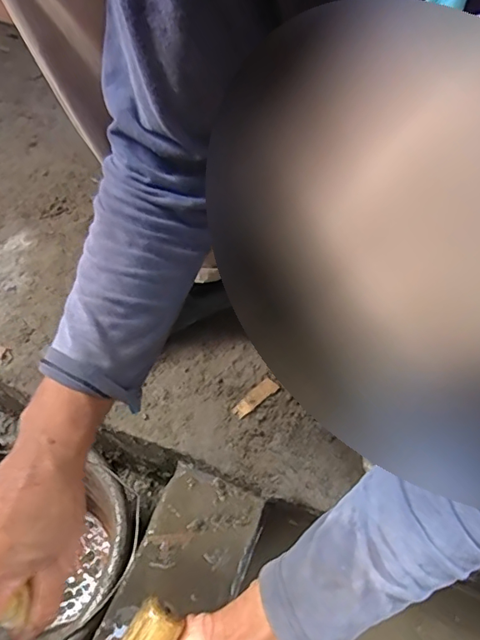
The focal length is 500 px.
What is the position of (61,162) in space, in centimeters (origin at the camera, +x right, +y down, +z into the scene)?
(-29.1, -25.6, 81.8)

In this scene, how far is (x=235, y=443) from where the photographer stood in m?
0.542

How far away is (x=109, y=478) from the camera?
0.564 m

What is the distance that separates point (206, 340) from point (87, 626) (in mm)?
319

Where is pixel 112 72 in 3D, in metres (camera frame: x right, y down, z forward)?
(-0.089, -0.173, 0.352)

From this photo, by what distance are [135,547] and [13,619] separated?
0.640 ft

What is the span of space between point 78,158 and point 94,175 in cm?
5.2

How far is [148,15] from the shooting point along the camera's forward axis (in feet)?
0.929

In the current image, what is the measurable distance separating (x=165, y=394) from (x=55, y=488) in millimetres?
232

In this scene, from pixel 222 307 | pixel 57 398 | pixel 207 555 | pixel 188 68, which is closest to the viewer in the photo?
pixel 188 68

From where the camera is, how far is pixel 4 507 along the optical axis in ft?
1.113

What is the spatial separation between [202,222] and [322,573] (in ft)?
0.890

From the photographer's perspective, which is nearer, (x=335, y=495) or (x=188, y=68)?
(x=188, y=68)

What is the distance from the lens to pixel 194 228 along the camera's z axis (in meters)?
0.385

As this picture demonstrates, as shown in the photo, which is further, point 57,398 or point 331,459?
point 331,459

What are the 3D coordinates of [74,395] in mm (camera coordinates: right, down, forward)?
(-120, 55, 364)

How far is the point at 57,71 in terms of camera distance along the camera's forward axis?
391 millimetres

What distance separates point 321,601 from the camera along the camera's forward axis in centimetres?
34.8

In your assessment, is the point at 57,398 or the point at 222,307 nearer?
the point at 57,398

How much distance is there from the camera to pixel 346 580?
34.7 centimetres

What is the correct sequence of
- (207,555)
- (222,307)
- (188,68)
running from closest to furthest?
(188,68) → (207,555) → (222,307)

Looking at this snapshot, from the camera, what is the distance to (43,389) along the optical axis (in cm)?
37.2

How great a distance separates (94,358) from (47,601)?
0.167m
